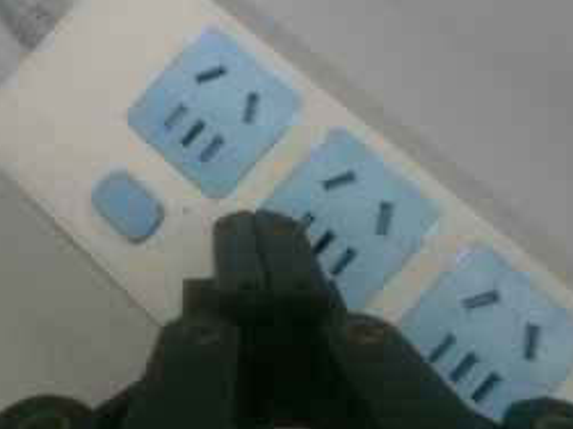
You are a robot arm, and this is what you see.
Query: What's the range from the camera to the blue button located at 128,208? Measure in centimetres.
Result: 12.1 centimetres from the camera.
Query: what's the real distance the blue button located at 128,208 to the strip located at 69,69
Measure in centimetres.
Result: Looks like 4.2 centimetres.
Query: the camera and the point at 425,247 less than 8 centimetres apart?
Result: No
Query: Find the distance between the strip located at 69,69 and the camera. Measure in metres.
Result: About 0.126 metres from the camera.
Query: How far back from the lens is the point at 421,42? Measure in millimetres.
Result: 160 millimetres, roughly.
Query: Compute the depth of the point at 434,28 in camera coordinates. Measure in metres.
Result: Roughly 0.160 metres.
